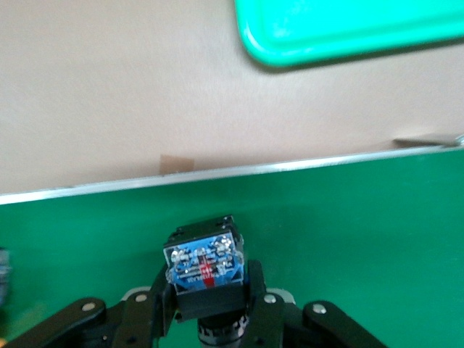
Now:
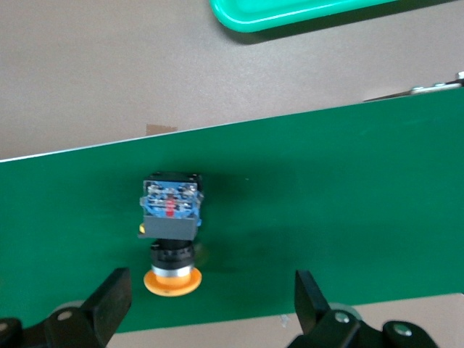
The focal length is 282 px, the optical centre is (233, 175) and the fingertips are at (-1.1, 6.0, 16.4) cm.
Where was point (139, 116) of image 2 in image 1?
[153, 145]
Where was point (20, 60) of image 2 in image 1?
[22, 79]
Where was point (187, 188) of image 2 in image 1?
[220, 242]
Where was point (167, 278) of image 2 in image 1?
out of view
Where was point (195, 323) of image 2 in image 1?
out of view
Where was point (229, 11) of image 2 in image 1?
[259, 39]
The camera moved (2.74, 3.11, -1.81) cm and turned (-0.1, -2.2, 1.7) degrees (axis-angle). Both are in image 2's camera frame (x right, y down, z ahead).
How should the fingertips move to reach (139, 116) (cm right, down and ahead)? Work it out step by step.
In image 1: (153, 145)
Lens distortion: small
With the camera's turn undone = (153, 145) rotated by (0.1, 2.2, -1.7) degrees = (164, 147)
Shift in y = 147 - 116 = 31 px
Pixels from centre = 147 - 175 = -28 px
Depth = (focal length * move down - pixels from centre * move ahead) / shift = (282 * 3.11 - (-28) * (-1.81)) / 31 = (877.02 - 50.68) / 31 = 826.34 / 31 = 26.7 cm
Right of the camera = (x - centre x) * depth / focal length = (139 - 233) * 26.7 / 282 = -8.9 cm
Down from the camera = (y - centre y) * depth / focal length = (116 - 175) * 26.7 / 282 = -5.6 cm
Offset = (right, down, depth) - fingertips = (-8.9, -5.6, 26.7) - (-1.1, 6.0, 16.4) = (-7.8, -11.6, 10.3) cm
Between the fingers? no
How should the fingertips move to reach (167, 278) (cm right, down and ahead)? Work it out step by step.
In image 1: out of view, so can't triangulate
Depth ≈ 17.7 cm
Right of the camera = (x - centre x) * depth / focal length = (167 - 233) * 17.7 / 282 = -4.1 cm
Down from the camera = (y - centre y) * depth / focal length = (278 - 175) * 17.7 / 282 = 6.5 cm
Offset = (right, down, depth) - fingertips = (-4.1, 6.5, 17.7) - (-1.1, 6.0, 16.4) = (-3.0, 0.5, 1.3) cm
Between the fingers? maybe
